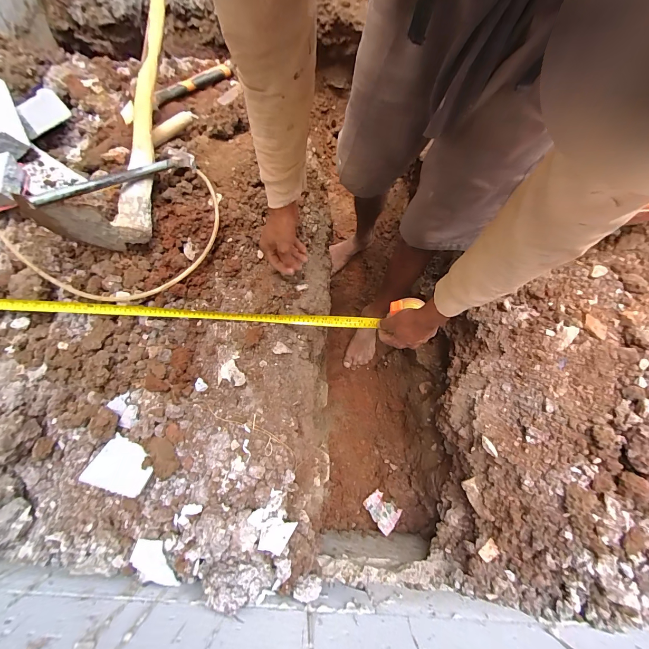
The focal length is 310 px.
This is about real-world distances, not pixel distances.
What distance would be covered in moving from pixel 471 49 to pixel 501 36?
1.28 inches

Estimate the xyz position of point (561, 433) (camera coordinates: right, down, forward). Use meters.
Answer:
(0.427, 0.198, 0.561)

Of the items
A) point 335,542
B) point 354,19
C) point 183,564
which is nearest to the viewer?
point 183,564

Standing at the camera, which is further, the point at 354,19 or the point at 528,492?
the point at 354,19

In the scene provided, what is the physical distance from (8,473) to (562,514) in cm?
101.8

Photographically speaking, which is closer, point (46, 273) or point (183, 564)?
point (183, 564)

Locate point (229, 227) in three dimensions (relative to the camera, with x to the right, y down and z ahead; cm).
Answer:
(-22.1, -22.8, 72.7)

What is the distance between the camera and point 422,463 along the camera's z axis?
2.812ft

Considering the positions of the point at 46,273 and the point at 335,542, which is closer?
the point at 46,273

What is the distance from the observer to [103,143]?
0.79m

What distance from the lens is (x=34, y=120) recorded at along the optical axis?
74.4cm

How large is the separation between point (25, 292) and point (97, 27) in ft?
3.75

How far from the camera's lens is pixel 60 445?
0.62 metres

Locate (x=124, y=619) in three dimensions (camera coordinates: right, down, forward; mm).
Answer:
(-270, 398, 420)

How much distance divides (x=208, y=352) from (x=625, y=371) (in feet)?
2.69

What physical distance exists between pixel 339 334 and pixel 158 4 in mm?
997

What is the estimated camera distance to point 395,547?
0.71 metres

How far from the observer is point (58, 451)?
0.61 m

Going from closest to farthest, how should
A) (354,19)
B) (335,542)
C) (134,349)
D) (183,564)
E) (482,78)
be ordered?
(482,78) < (183,564) < (134,349) < (335,542) < (354,19)

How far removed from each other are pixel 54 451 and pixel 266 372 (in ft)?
1.44

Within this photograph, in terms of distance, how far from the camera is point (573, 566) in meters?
0.52

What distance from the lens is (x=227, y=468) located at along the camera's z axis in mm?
558

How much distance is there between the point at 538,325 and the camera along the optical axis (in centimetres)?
62.3
